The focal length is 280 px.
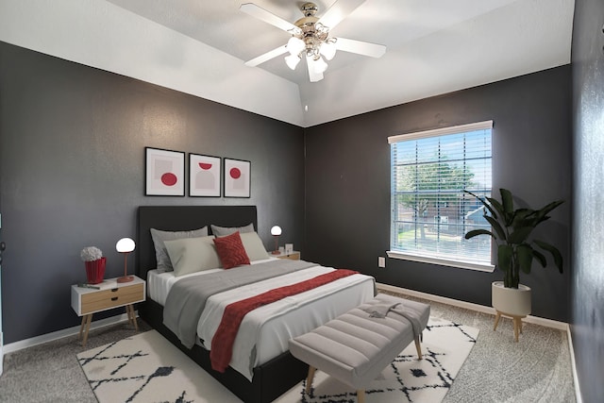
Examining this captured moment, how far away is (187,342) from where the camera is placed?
2254mm

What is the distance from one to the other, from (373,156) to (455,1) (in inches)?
86.3

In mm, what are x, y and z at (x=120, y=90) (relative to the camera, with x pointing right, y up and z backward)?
(-2014, 1235, -3096)

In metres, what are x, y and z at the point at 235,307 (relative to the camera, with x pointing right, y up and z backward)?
(-0.49, -0.77, -2.04)

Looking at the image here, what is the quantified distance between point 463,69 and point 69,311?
4.99 metres

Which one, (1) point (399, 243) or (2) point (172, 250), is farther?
(1) point (399, 243)

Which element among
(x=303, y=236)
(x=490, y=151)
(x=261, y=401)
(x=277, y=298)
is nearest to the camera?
(x=261, y=401)

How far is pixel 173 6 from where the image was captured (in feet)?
8.79

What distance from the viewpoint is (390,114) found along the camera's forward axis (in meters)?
4.19

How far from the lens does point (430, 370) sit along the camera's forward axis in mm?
2236

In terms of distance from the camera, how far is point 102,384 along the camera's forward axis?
2.03 meters

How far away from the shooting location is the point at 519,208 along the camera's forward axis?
10.2 feet

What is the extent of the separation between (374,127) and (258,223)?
94.1 inches

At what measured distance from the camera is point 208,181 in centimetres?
388

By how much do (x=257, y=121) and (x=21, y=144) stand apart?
2.81m

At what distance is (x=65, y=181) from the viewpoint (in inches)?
109

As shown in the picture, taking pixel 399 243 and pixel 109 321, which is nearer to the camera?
pixel 109 321

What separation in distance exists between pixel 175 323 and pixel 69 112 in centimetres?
232

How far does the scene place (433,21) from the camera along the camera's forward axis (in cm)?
282

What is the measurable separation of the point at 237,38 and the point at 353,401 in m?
3.64

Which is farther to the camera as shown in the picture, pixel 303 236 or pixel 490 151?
pixel 303 236

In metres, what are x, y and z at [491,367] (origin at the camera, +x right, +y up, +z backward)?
(1.53, -1.34, -2.26)

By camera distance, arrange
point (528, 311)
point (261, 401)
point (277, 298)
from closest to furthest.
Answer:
point (261, 401) → point (277, 298) → point (528, 311)
